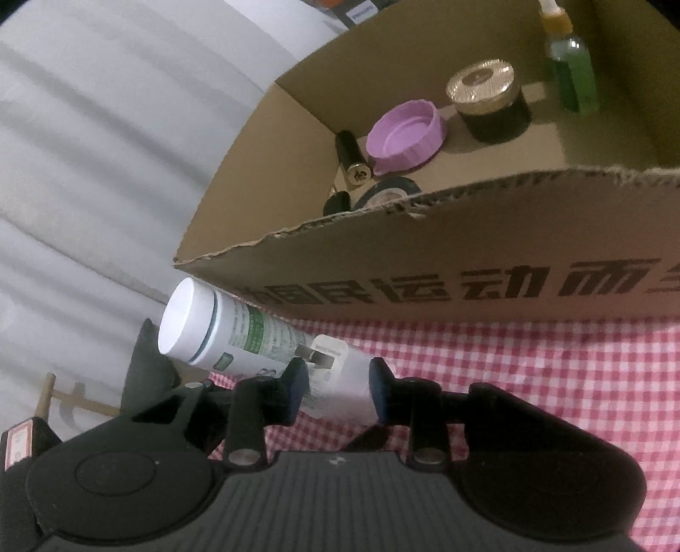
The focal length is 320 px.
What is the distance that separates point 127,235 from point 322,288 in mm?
1043

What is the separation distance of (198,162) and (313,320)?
1.092 m

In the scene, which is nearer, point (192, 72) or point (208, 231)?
point (208, 231)

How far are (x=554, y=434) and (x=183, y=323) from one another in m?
0.169

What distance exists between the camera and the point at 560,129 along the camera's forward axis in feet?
0.517

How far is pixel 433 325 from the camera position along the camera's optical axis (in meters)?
0.176

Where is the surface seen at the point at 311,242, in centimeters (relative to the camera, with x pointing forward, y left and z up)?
(11.0, 0.9, 1.6)

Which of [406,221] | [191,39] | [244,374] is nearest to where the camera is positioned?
[406,221]

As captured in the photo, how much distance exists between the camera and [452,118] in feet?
0.761

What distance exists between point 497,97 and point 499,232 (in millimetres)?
148

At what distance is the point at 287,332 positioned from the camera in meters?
0.212

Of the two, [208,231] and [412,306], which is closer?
[412,306]

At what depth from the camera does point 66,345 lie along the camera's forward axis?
750 millimetres

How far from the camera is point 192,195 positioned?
3.512 feet

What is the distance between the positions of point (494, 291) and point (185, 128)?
125.0 centimetres

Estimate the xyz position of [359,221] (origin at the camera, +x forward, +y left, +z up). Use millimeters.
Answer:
(88, -6, 19)

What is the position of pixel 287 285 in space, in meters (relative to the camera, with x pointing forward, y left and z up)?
(0.168, 0.027, 0.002)

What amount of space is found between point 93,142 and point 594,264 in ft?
4.118

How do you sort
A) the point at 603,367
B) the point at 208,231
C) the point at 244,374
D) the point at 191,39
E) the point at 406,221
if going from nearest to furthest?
1. the point at 406,221
2. the point at 603,367
3. the point at 244,374
4. the point at 208,231
5. the point at 191,39

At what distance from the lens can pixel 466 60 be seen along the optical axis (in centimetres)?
19.2

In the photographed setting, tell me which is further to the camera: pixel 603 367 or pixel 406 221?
pixel 603 367

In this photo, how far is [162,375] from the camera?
24.17 inches

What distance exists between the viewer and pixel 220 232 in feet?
0.733
